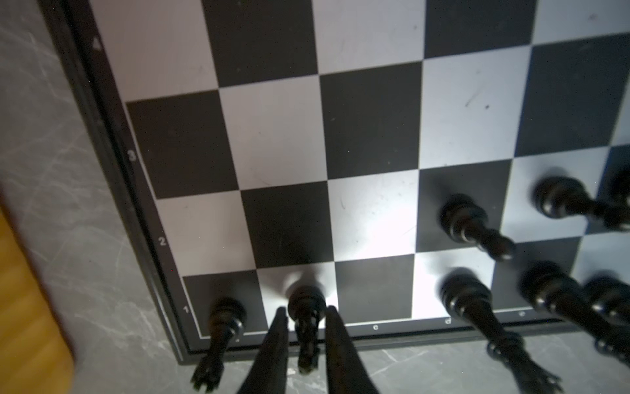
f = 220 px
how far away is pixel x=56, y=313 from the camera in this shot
5.4 in.
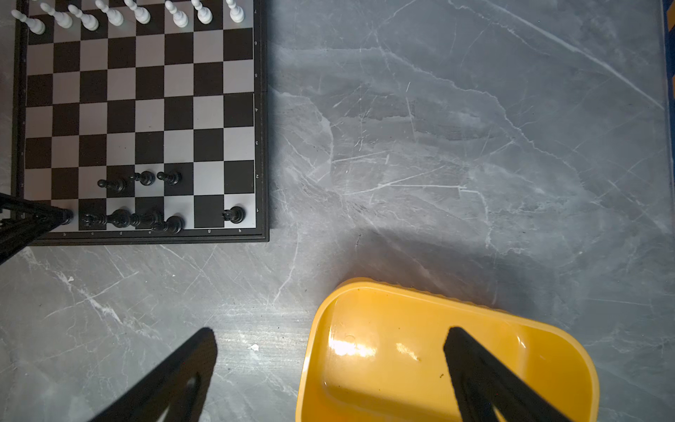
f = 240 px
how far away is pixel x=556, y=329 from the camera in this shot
7.8 in.
